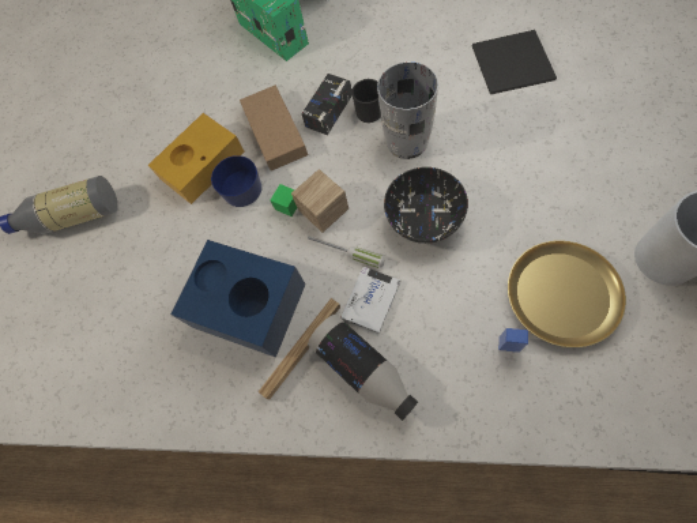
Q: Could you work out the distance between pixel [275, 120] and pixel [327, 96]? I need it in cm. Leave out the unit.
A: 9.2
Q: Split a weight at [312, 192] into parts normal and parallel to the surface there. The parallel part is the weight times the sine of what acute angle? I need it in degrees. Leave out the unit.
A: 0
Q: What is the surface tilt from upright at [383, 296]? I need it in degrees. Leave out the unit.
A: 89
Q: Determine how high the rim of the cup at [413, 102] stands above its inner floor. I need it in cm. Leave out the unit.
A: 12.0
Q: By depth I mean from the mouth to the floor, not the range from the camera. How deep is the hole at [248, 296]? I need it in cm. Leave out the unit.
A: 4.7
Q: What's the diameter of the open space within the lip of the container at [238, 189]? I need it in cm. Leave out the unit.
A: 6.9
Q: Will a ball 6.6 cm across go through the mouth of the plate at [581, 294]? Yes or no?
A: yes
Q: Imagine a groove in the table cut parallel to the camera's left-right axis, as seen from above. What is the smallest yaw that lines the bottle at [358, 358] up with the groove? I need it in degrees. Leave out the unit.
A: 43
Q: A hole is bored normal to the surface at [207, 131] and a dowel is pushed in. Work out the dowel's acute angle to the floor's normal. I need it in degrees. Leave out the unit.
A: 0
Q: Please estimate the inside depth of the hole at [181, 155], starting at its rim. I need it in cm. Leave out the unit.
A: 1.5
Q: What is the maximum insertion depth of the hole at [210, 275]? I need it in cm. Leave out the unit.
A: 1.0
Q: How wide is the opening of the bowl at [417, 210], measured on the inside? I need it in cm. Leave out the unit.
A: 11.2
